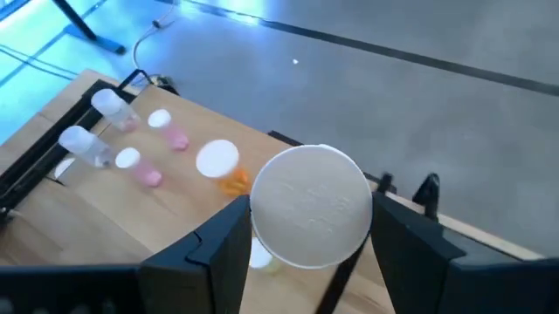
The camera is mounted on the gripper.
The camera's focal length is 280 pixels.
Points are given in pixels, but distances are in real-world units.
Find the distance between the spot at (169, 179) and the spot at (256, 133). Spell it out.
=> thirteen centimetres
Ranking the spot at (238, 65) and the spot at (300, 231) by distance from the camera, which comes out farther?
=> the spot at (238, 65)
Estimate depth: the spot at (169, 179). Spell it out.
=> thirty-seven centimetres
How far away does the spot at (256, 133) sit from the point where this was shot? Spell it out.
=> thirty-eight centimetres
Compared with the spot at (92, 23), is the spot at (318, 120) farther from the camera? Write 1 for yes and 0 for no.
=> 0
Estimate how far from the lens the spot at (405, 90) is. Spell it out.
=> one hundred fifty-eight centimetres
